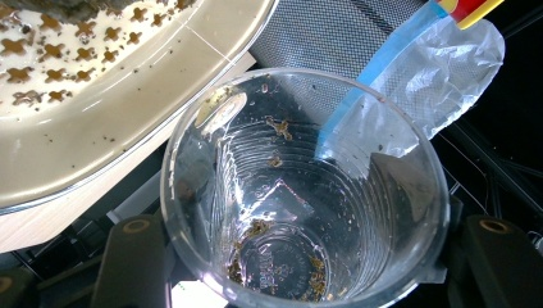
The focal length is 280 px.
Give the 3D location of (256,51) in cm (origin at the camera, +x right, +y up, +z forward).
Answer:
(-1.9, 13.5, 36.9)

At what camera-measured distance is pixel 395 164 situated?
94 millimetres

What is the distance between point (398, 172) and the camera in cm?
9.3

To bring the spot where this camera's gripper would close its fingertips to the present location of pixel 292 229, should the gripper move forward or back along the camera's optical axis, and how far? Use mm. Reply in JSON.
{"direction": "forward", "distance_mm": 28}

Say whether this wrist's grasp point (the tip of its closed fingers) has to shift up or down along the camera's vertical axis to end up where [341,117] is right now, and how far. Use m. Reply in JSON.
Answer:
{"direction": "up", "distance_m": 0.021}

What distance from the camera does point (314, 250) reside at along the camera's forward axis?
0.435 ft

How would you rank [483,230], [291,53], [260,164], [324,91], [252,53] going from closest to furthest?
[483,230] < [324,91] < [260,164] < [291,53] < [252,53]

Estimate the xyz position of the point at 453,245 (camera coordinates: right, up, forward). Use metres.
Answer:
(0.046, -0.023, 0.069)

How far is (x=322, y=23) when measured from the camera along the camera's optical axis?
303mm

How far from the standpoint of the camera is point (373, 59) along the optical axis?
267 millimetres

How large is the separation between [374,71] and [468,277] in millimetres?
240

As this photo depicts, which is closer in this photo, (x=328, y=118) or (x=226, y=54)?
(x=328, y=118)

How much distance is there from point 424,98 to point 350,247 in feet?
0.720

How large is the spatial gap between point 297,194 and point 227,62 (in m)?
0.076

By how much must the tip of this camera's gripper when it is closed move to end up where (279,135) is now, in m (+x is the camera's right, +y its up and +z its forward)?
(-0.005, 0.015, 0.011)

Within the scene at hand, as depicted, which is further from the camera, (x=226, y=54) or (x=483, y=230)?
(x=226, y=54)

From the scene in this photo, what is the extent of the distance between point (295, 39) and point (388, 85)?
0.395 feet

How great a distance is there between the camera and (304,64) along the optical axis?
1.105 ft

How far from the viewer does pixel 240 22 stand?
131 mm

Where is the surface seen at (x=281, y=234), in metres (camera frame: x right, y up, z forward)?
(0.005, -0.040, 0.139)

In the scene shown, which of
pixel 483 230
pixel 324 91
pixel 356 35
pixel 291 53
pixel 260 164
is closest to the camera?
pixel 483 230

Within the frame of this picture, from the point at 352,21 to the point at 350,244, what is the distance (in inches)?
9.91

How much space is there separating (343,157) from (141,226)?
0.278 ft

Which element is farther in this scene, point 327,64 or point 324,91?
point 327,64

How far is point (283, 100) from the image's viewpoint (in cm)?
11.1

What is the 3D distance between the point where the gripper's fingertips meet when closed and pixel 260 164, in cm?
2.3

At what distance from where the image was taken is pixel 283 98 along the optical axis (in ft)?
0.361
